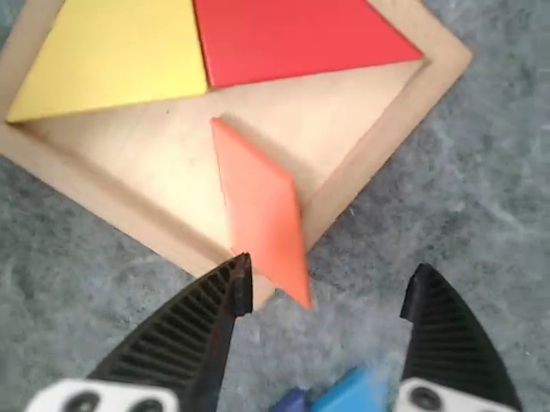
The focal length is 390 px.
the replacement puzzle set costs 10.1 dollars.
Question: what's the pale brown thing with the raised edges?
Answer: it's a shallow wooden tray for puzzle pieces.

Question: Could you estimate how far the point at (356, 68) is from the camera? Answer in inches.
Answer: Looks like 5.1 inches.

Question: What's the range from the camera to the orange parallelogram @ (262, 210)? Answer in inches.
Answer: I'd estimate 5.4 inches.

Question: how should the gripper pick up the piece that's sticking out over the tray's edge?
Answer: grip gently by its opposite sides

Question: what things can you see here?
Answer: wooden tray, colored puzzle pieces, black gripper fingers, grey surface

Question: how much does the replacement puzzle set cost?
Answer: it costs 10.1 dollars.

